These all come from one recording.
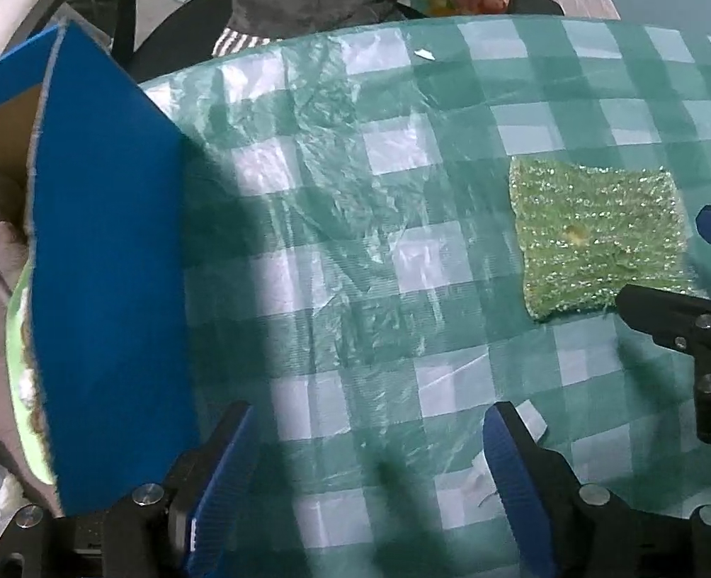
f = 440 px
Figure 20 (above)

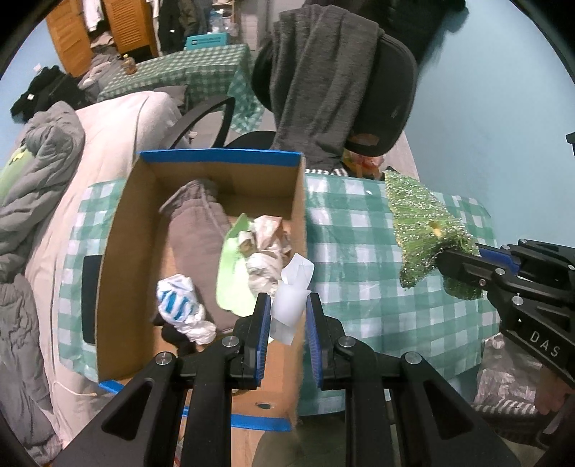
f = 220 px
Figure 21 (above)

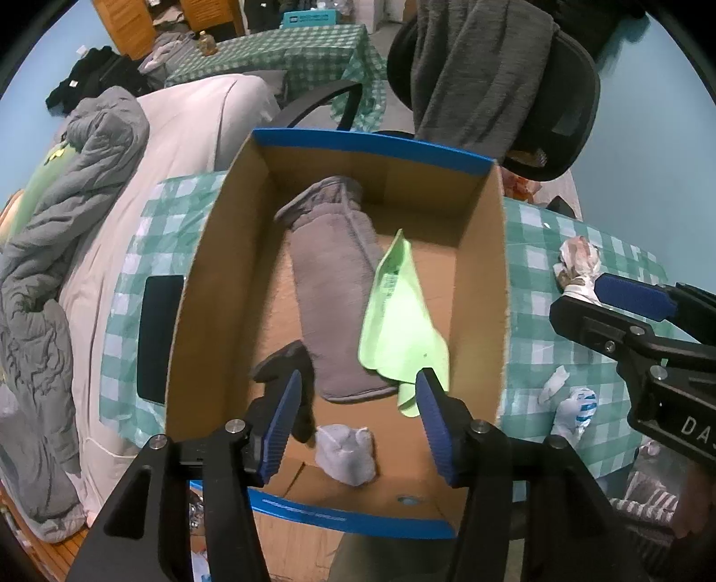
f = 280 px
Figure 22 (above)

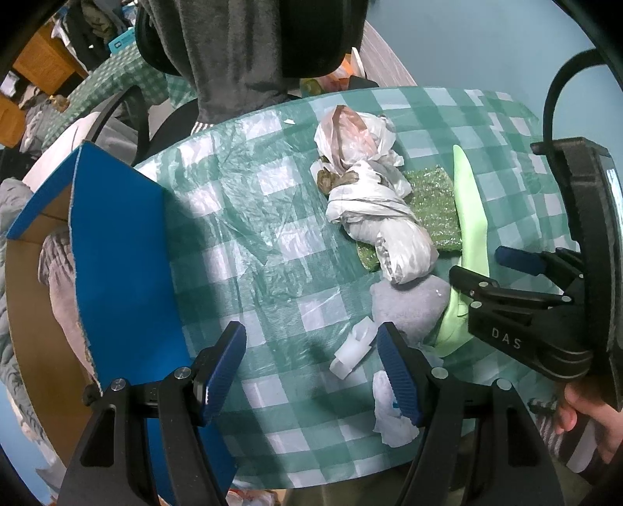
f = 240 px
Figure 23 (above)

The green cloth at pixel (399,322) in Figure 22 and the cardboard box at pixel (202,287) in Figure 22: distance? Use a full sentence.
distance from the green cloth at pixel (399,322) in Figure 22 to the cardboard box at pixel (202,287) in Figure 22 is roughly 17 cm
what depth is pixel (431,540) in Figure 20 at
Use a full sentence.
The camera sees pixel (431,540) in Figure 20 at a depth of 19 cm.
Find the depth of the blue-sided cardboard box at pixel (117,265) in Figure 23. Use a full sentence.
The blue-sided cardboard box at pixel (117,265) in Figure 23 sits 12 cm from the camera.
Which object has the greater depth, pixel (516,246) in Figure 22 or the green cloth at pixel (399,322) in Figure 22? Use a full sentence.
Out of pixel (516,246) in Figure 22 and the green cloth at pixel (399,322) in Figure 22, the one further from the camera is pixel (516,246) in Figure 22.
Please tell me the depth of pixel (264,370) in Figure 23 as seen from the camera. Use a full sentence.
By my estimate, pixel (264,370) in Figure 23 is 19 cm from the camera.
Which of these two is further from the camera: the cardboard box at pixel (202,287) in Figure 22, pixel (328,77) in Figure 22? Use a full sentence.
Looking at the cardboard box at pixel (202,287) in Figure 22 and pixel (328,77) in Figure 22, the one further back is pixel (328,77) in Figure 22.
